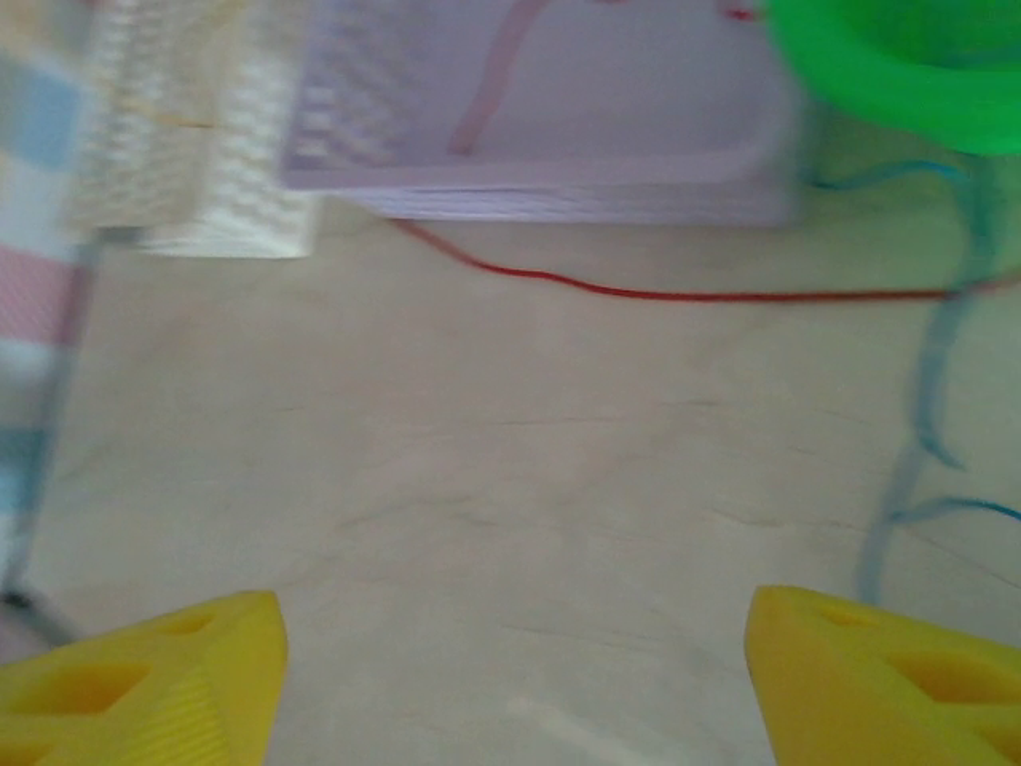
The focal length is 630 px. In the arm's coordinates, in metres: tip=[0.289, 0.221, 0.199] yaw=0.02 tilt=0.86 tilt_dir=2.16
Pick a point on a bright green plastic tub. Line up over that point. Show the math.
Bright green plastic tub: at (894, 72)
Where the gripper would land: (762, 565)
Gap right in the picture ≈ 0.065 m
Gap up in the picture ≈ 0.128 m
Picture right, in the arm's axes = (cos(yaw), sin(yaw)) = (cos(0.02), sin(0.02)) = (1.000, 0.020)
Picture up, in the arm's axes = (-sin(yaw), cos(yaw)) = (-0.020, 1.000)
Move = gap right × picture right + gap up × picture up = 0.065 × (1.000, 0.020) + 0.128 × (-0.020, 1.000) = (0.062, 0.129) m
New position = tip + move = (0.289, 0.221) + (0.062, 0.129) = (0.351, 0.350) m
Distance to move = √(0.062² + 0.129²) = 0.143 m
Lined up already (within 0.02 m)? 0.143 ≥ 0.02, so no
